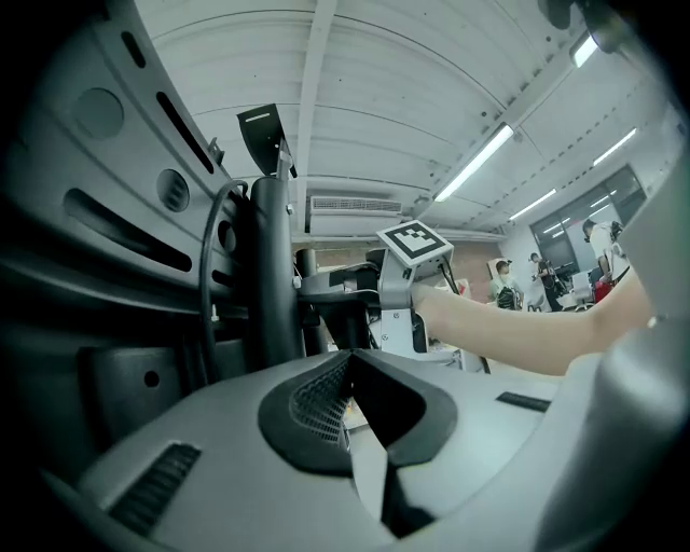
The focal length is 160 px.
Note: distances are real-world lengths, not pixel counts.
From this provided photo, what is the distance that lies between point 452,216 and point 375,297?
3.932 m

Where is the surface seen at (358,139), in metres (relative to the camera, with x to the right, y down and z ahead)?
(0.095, -1.333, 1.352)

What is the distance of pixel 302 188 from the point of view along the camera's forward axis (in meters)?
1.636

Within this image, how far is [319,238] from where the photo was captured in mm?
2475

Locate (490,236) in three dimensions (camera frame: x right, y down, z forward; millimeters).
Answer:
(3795, -995, 3534)

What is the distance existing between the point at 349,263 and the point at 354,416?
207.8 centimetres

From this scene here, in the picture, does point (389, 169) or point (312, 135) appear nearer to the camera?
point (312, 135)

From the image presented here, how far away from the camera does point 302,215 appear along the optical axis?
2102mm

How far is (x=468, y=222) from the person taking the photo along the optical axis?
352.5 cm

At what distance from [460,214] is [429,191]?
1.453 meters

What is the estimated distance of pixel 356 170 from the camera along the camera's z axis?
5.754 feet

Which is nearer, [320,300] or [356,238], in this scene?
[320,300]

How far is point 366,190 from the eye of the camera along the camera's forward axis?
210.3cm

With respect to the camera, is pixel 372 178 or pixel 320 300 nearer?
pixel 320 300

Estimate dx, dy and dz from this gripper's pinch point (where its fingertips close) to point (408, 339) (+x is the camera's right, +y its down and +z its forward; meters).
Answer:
(0.044, 0.005, 0.024)

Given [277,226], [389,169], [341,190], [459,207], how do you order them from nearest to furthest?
[277,226] < [389,169] < [341,190] < [459,207]

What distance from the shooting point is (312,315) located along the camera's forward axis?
7.51 inches

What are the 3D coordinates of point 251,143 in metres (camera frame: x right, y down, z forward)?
(-0.277, -0.371, 0.352)

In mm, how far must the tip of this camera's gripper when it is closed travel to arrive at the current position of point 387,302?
55

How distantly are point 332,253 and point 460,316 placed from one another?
248.0cm

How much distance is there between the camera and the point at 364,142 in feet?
4.577

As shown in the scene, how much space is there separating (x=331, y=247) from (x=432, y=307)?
2.515 m

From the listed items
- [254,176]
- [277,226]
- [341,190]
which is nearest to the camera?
[277,226]

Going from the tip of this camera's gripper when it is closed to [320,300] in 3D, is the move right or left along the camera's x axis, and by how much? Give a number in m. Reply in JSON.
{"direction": "left", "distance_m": 0.038}

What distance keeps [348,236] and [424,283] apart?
247.7cm

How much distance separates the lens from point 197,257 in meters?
0.092
